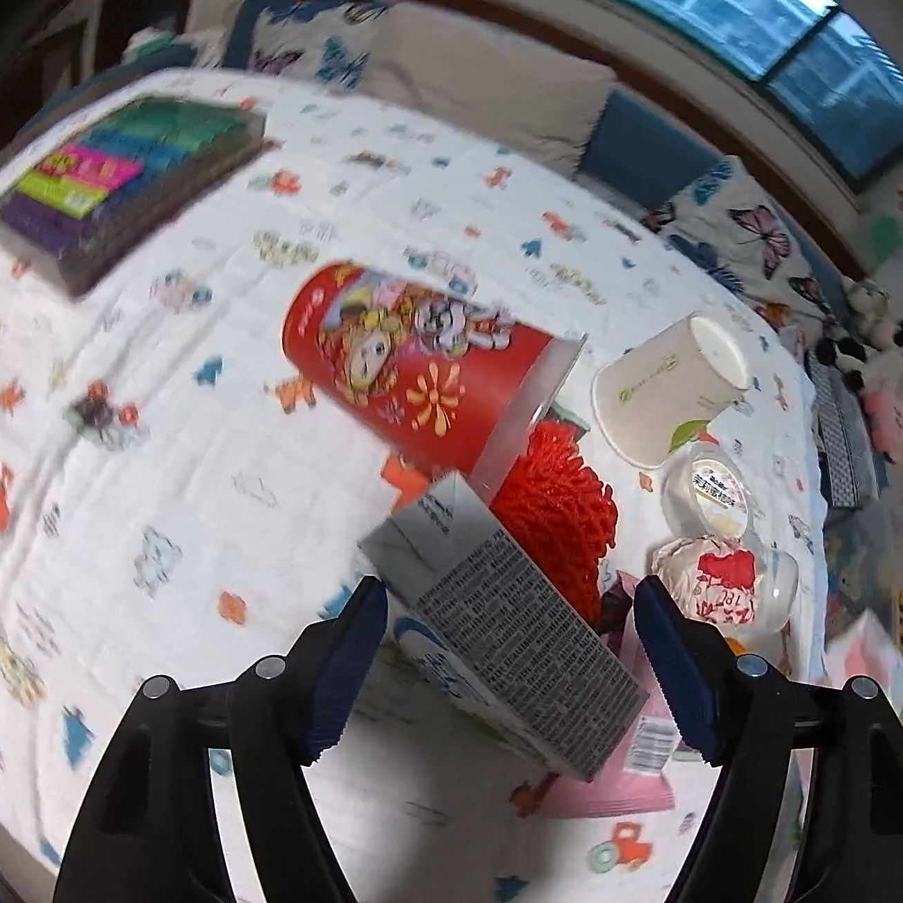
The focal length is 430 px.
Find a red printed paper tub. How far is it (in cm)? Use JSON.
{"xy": [453, 380], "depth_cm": 14.1}
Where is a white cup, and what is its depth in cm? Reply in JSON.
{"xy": [689, 371], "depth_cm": 20.2}
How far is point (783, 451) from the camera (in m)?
0.359
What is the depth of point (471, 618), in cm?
11.9
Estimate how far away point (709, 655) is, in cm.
7.7
